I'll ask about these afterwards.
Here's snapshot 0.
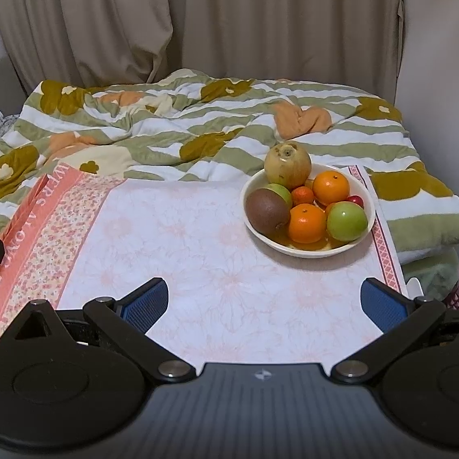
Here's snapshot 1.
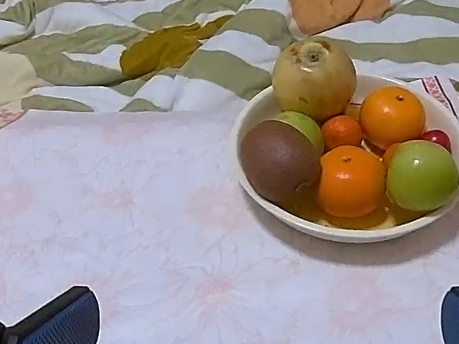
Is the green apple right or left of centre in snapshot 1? right
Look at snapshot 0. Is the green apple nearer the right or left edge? right
